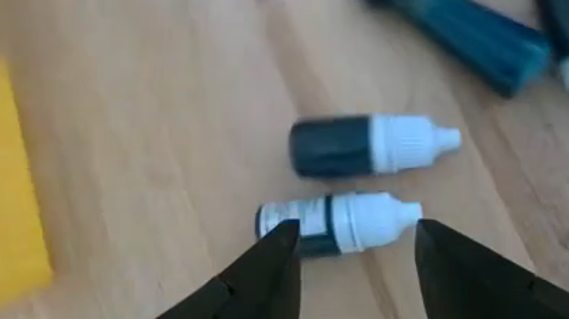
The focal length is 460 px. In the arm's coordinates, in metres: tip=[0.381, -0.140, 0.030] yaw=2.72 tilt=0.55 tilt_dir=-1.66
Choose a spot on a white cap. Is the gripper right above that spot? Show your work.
White cap: pixel (339, 220)
Spot straight below the gripper: (364, 235)
Error right in the picture ≈ -0.006 m
Error up in the picture ≈ 0.004 m
Picture right, in the arm's axes = (cos(yaw), sin(yaw)) = (cos(2.72), sin(2.72)) = (-0.912, 0.409)
Picture up, in the arm's axes = (-sin(yaw), cos(yaw)) = (-0.409, -0.912)
Move = error right · picture right + error up · picture up = -0.006 · (-0.912, 0.409) + 0.004 · (-0.409, -0.912) = (0.004, -0.006) m
Goal = tip + move = (0.381, -0.140) + (0.004, -0.006) = (0.385, -0.146) m
Distance to move = √(0.004² + (-0.006)²) = 0.007 m
Lined up (within 0.02 m)? 0.007 < 0.02, so yes
